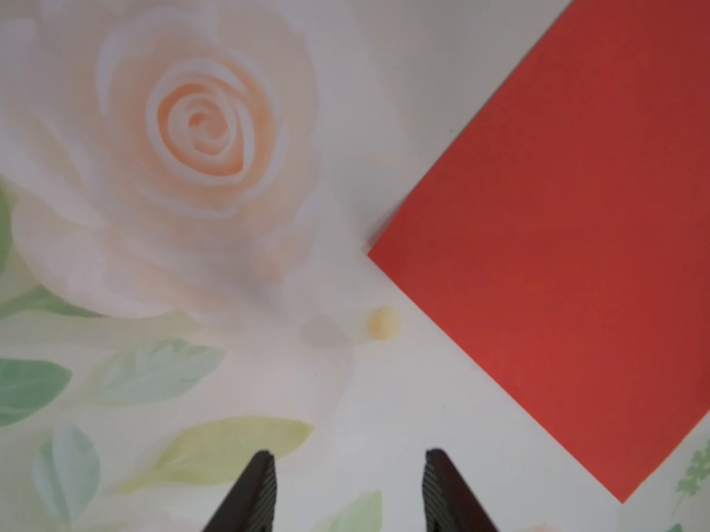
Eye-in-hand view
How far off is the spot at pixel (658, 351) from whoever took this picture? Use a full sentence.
The distance between the camera and the spot at pixel (658, 351) comes out to 6.6 inches.
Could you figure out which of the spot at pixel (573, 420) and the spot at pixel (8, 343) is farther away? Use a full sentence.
Comparing the spot at pixel (573, 420) with the spot at pixel (8, 343), the object at greater depth is the spot at pixel (573, 420).
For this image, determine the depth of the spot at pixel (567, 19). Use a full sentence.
The z-distance from the camera to the spot at pixel (567, 19) is 4.8 inches.
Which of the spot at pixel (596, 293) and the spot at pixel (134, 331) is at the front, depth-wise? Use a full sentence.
Between the spot at pixel (596, 293) and the spot at pixel (134, 331), the one that comes first in depth is the spot at pixel (134, 331).
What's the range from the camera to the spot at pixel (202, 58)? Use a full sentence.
Along the camera's viewing axis, the spot at pixel (202, 58) is 4.0 inches out.
